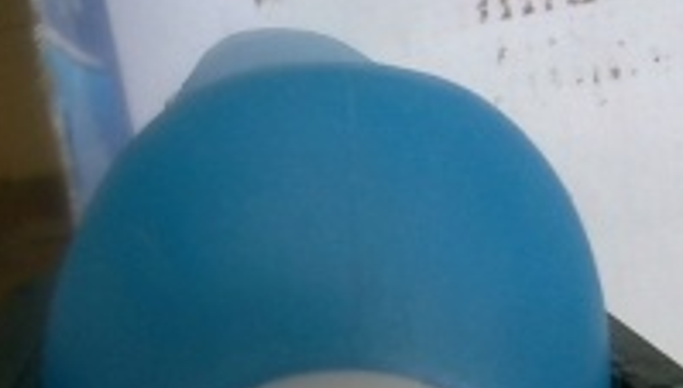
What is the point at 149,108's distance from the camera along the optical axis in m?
0.397

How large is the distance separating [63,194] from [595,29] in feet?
0.978

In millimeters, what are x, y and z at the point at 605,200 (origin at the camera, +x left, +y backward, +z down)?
(-146, -454, 6)

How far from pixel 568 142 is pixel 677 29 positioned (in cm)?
7.9

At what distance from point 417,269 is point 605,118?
1.301 feet

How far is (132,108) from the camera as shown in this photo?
15.62 inches

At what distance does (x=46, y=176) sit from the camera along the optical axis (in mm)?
389

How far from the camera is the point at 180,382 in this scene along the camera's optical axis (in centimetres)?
6.9

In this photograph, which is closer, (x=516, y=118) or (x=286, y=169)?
(x=286, y=169)

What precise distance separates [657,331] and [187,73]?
1.038 ft

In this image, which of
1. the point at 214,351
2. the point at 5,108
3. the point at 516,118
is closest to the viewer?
the point at 214,351

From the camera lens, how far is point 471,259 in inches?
3.04

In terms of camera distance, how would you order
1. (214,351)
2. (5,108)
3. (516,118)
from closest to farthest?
(214,351), (5,108), (516,118)

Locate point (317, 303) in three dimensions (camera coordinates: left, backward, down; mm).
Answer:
(2, -71, 10)

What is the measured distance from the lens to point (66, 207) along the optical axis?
1.287 ft

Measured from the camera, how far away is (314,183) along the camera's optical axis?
74mm

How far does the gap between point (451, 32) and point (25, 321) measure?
1.190 ft

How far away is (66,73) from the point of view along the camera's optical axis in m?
0.250

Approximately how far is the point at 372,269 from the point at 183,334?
0.063ft

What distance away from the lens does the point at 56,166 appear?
0.389 meters

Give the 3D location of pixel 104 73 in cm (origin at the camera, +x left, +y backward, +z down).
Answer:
(10.8, -33.5, -5.5)

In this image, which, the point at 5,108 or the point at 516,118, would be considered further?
the point at 516,118
